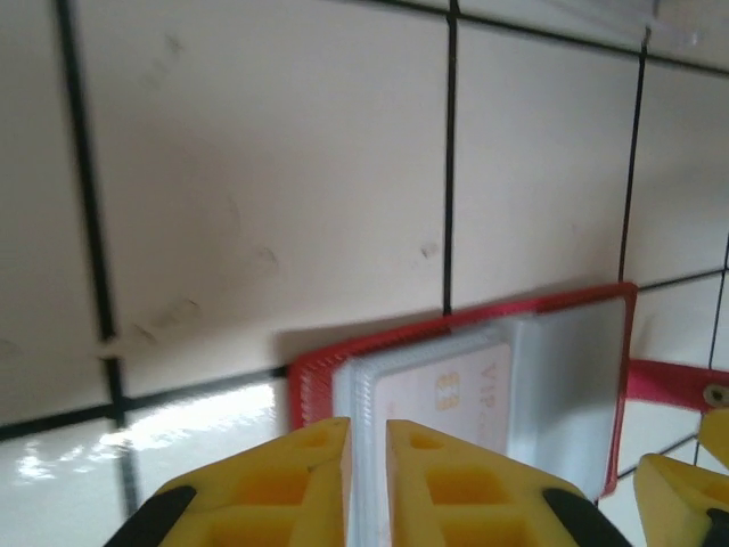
Q1. What depth would a depth sensor at the camera report for the card at (439, 393)?
A1. Somewhere near 5.6 inches.

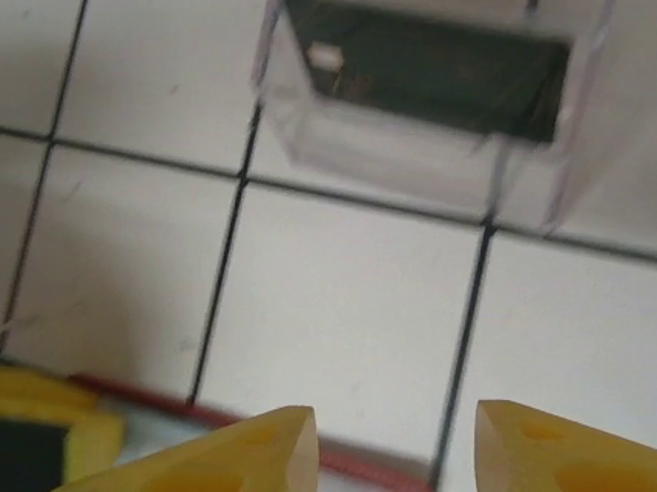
Q2. What depth would a depth sensor at the camera report for pixel (404, 124)?
A2. Somewhere near 8.7 inches.

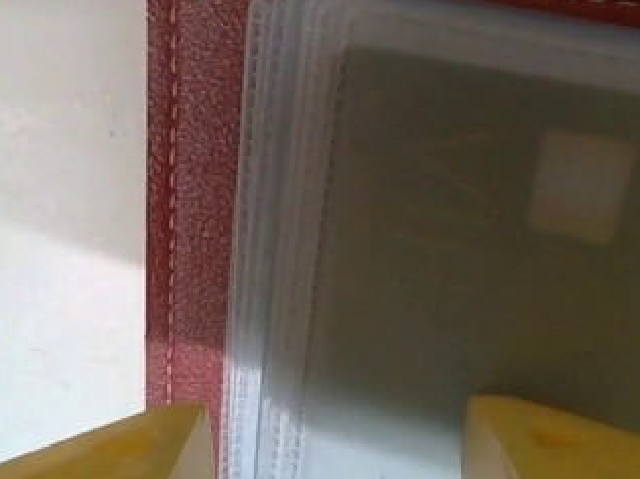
Q3. What depth would a depth sensor at the camera report for the flat grey credit card at (626, 303)?
A3. Somewhere near 3.3 inches.

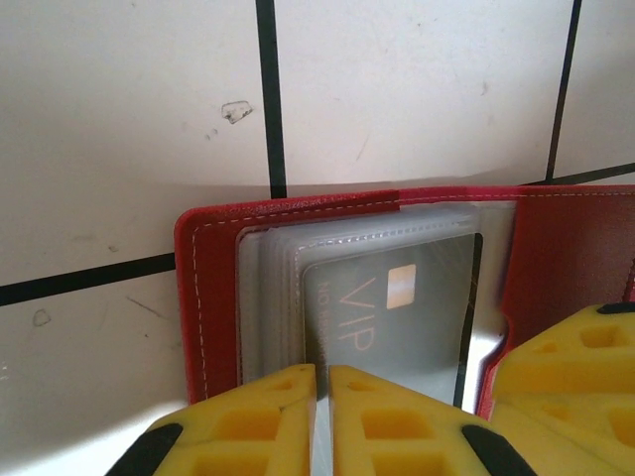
Q4. What depth would a depth sensor at the camera report for pixel (48, 229)?
A4. Somewhere near 2.9 inches.

